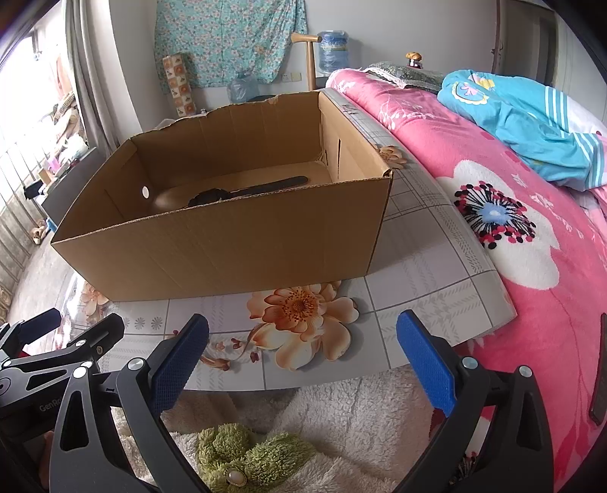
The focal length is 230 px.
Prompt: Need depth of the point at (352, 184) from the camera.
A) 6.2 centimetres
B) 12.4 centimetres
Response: B

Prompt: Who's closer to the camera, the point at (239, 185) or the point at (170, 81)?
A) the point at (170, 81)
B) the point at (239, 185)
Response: B

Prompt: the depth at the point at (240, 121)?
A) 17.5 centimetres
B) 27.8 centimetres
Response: B

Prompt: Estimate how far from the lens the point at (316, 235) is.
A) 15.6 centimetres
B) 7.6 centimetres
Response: A

